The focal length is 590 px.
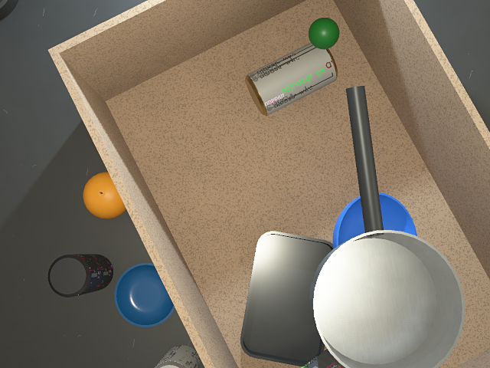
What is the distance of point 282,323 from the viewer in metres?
0.850

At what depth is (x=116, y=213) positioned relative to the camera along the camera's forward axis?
2.736ft

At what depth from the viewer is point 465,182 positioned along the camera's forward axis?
767 millimetres

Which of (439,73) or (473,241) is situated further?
(473,241)

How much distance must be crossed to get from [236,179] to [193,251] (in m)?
0.123

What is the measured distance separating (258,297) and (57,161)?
36.1cm

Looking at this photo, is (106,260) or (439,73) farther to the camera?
(106,260)

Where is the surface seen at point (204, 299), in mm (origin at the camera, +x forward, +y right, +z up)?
(858, -58, -167)

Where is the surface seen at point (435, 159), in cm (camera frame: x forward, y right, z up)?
(82.9, 26.7, 3.5)

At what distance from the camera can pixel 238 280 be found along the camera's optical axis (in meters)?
0.861

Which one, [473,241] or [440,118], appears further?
[473,241]

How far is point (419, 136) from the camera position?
2.767ft

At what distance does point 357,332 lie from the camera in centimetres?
75.2

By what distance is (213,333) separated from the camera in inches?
30.00

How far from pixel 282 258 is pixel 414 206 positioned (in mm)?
209

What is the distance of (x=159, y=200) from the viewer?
0.875 meters

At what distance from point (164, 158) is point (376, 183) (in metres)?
0.341

